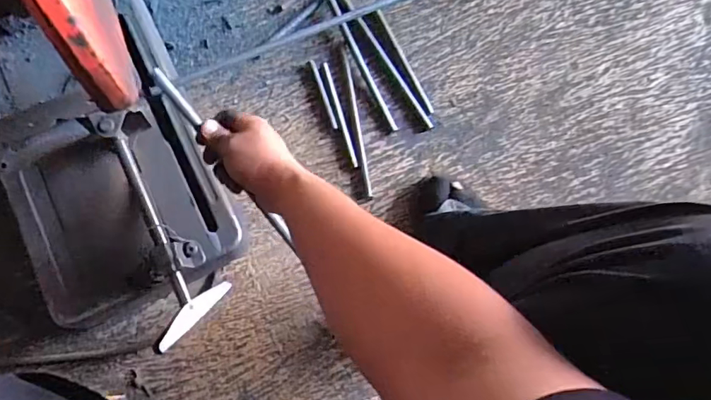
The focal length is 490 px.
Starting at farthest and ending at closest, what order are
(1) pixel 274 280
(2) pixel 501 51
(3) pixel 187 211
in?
1. (2) pixel 501 51
2. (1) pixel 274 280
3. (3) pixel 187 211

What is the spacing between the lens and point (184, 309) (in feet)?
1.755

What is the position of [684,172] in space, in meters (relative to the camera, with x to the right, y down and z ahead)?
(0.474, -0.042, 0.784)

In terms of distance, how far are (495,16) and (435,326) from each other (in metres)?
0.633

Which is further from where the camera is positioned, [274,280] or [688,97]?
[688,97]

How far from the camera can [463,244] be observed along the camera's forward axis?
0.489 meters

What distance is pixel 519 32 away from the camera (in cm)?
78.3

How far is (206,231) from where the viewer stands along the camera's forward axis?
0.595 metres

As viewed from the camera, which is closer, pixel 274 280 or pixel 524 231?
pixel 524 231

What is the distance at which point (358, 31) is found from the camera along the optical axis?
0.732 metres

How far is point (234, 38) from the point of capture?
71.9cm

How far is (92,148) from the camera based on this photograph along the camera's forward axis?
0.592 meters

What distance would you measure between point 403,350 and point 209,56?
56.9cm

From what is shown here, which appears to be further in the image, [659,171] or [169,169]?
[659,171]

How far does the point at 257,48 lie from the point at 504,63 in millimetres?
375

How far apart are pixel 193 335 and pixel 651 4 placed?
852 millimetres

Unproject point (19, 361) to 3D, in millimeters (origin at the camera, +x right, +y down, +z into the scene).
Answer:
(-438, 211, 590)

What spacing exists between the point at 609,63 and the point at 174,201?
2.216 ft

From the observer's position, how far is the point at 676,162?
0.784 meters

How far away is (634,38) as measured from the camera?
0.810m

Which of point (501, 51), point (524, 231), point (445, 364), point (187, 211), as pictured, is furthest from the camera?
point (501, 51)

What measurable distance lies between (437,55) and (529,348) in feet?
1.892

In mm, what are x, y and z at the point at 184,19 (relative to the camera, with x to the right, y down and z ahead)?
(-262, -275, 713)
